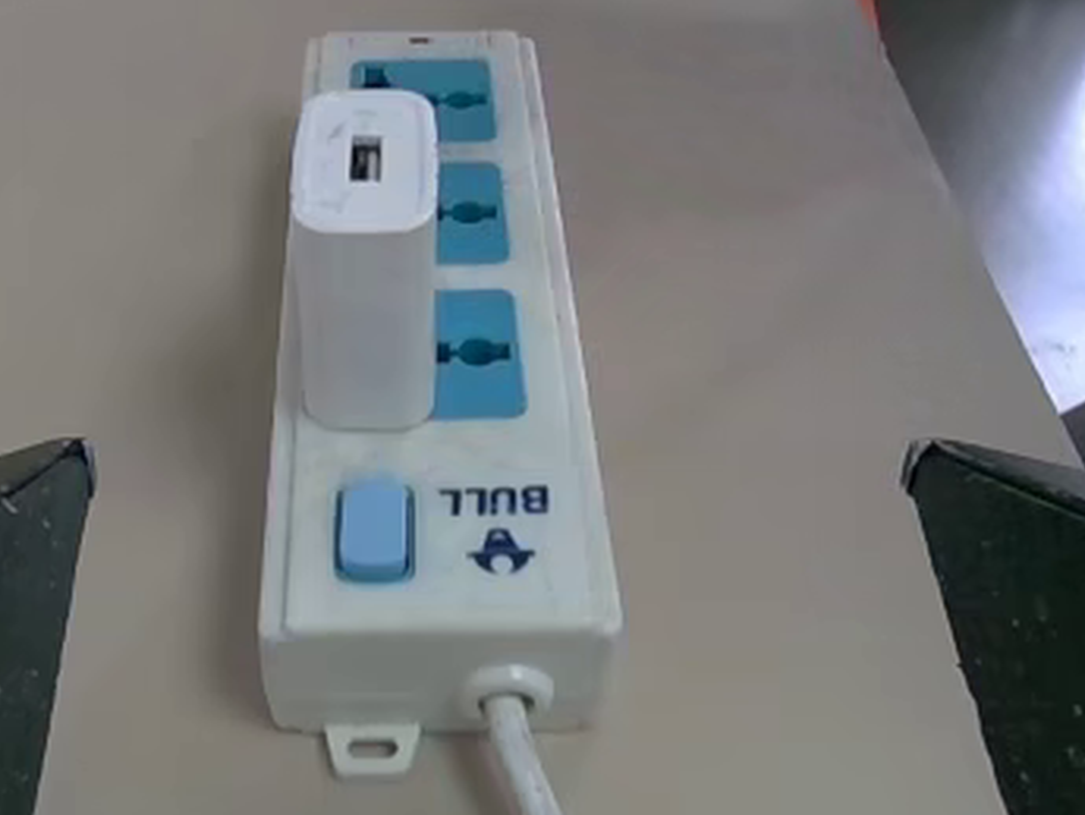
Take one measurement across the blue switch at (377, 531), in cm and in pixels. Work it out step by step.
Real size ≈ 1.3 cm
Endpoints: (334, 531), (413, 531)
Size in the image = 413 - 334 = 79 px
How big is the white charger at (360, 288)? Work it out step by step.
Real size ≈ 5.7 cm
Endpoints: (357, 430), (366, 93)
Size in the image = √((366 - 357)² + (430 - 93)²) = 337 px
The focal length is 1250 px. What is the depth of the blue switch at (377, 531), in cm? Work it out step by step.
Depth = focal length · real size / size in the image = 1250 · 1.3 / 79 = 20.6 cm
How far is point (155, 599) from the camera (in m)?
0.24
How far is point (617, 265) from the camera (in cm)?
29.8
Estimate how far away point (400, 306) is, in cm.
19.9
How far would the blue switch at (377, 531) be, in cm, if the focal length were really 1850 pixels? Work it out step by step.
Depth = focal length · real size / size in the image = 1850 · 1.3 / 79 = 30.4 cm
